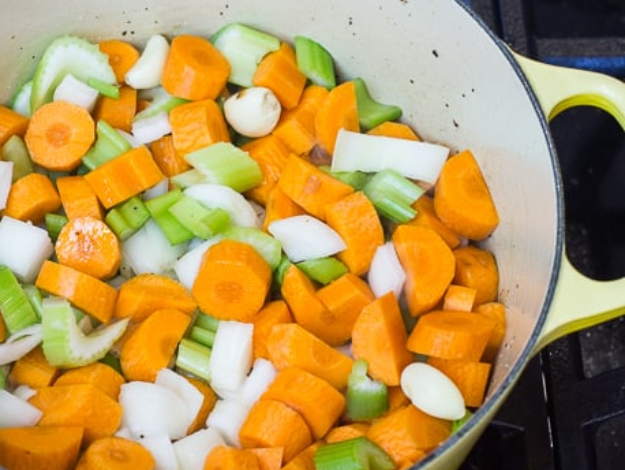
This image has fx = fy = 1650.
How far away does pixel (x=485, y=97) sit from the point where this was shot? It's about 0.622 metres away.
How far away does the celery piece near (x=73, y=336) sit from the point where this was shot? It's about 0.593 metres away.
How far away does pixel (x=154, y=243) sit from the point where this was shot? It's about 0.637 metres away.
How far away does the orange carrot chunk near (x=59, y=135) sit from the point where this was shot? It's about 0.644 metres away.
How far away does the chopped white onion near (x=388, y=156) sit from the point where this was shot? It's about 0.643 metres away.
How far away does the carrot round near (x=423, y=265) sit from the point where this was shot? It's about 0.616 metres away.
